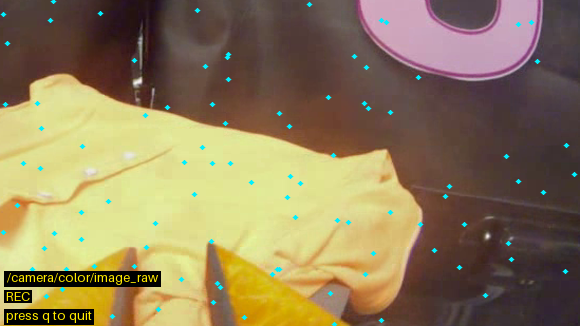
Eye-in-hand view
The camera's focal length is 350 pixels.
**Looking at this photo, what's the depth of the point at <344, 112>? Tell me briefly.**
Close to 51.5 centimeters.

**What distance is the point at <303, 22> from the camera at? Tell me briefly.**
Depth: 47.5 centimeters.

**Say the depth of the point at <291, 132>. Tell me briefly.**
Maybe 56.4 centimeters.

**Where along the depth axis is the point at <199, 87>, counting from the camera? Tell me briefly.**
I'd say 55.3 centimeters.

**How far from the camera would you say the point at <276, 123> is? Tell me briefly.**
That's 56.7 centimeters.

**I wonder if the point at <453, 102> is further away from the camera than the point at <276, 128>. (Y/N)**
N

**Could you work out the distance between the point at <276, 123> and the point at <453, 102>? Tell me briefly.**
They're about 28.7 centimeters apart.

